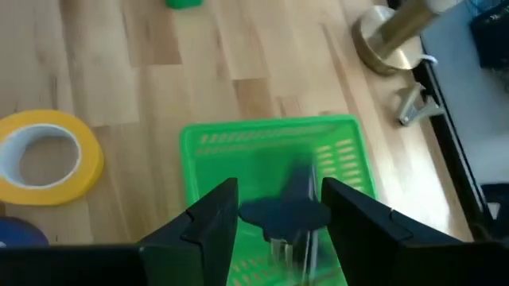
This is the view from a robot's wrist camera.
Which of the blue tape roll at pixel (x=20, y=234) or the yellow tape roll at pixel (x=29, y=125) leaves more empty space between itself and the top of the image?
The blue tape roll.
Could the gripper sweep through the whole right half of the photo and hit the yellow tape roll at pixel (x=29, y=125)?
No.
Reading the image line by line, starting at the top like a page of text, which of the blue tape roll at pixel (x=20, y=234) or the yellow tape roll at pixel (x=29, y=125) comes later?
The blue tape roll.
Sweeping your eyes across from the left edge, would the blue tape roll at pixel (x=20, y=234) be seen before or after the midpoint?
Before.
